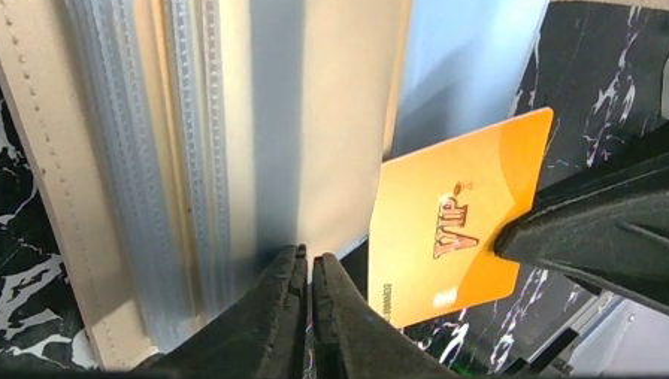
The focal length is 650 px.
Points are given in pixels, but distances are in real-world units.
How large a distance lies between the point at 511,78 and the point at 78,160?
0.139 meters

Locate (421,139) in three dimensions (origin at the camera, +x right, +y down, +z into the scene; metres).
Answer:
(0.025, -0.015, 0.188)

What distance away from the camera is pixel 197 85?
10.9cm

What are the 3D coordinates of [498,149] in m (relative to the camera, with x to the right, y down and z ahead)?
(0.044, -0.011, 0.176)

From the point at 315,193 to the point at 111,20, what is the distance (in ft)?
0.212

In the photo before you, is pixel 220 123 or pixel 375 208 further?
pixel 375 208

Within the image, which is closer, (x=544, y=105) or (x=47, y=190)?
(x=47, y=190)

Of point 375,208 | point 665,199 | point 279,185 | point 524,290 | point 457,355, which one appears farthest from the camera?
point 524,290

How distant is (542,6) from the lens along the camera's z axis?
0.188 metres

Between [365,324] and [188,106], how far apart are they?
1.85 inches

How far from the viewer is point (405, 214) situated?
0.178 meters

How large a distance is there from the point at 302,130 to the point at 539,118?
0.074m

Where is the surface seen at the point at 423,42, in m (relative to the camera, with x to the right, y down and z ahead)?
(0.022, -0.037, 0.164)

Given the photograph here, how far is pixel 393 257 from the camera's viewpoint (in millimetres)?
190

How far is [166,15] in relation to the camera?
0.325 feet

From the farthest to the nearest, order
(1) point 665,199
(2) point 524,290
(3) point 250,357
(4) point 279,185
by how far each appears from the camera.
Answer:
1. (2) point 524,290
2. (1) point 665,199
3. (4) point 279,185
4. (3) point 250,357

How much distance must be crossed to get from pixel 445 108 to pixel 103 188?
107mm

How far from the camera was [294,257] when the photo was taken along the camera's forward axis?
136 millimetres

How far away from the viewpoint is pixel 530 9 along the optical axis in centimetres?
18.6

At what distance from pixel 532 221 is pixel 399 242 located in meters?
0.044

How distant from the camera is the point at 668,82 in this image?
35.8 centimetres

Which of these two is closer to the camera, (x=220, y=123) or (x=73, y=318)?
(x=220, y=123)

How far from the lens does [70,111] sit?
10.5 cm
